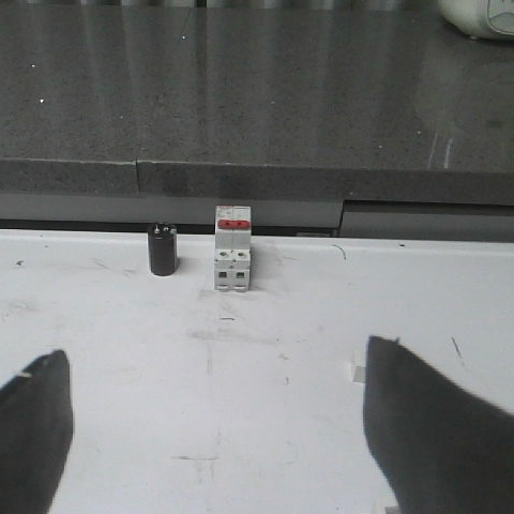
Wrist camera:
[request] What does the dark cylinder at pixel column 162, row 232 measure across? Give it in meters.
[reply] 0.027 m
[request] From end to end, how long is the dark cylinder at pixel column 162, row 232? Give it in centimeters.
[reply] 5.7 cm
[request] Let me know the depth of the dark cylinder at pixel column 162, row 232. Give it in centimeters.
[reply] 53.2 cm
